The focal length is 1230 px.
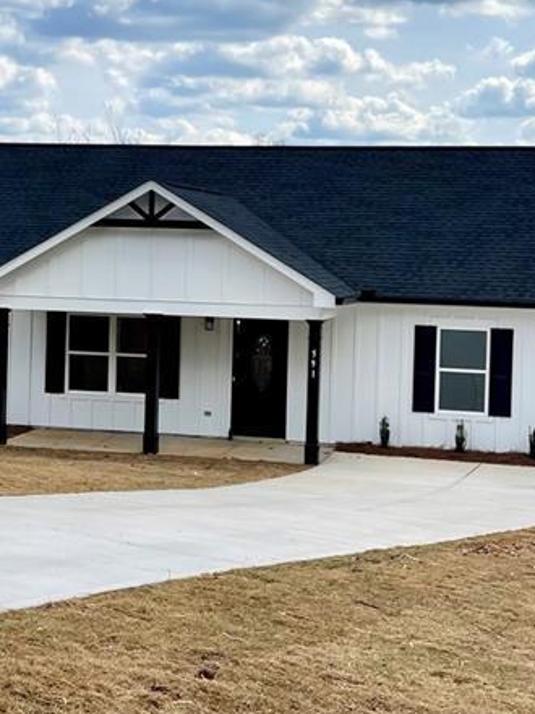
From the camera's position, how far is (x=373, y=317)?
20455 mm

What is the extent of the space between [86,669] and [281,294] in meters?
12.3

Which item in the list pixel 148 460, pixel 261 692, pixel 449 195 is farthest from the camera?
pixel 449 195

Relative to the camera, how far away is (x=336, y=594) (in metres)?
9.01

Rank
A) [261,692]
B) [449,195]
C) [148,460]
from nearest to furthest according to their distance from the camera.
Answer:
[261,692] → [148,460] → [449,195]

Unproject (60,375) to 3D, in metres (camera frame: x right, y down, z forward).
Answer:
(-3.58, 0.32, 21.39)

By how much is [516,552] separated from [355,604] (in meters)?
3.27

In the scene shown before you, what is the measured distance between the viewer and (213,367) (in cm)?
2099

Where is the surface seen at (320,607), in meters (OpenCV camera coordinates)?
(0.36, 1.72, 8.56)

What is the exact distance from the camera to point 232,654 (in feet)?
23.6

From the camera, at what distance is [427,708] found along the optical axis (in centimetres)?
655

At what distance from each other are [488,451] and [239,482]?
5.25 metres

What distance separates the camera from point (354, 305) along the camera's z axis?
20447mm

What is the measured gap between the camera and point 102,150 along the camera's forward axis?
25.7 meters

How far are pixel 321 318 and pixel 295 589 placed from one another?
9844 millimetres

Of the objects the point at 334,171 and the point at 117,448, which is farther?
the point at 334,171

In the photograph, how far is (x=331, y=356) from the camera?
67.7ft

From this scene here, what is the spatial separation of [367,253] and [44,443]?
6.36 m

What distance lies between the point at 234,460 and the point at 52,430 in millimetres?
3993

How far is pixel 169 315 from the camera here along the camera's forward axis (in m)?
19.5

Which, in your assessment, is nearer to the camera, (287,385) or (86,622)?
(86,622)

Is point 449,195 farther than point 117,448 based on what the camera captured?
Yes

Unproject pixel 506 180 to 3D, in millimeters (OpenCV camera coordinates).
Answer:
(4458, -3281, 22960)
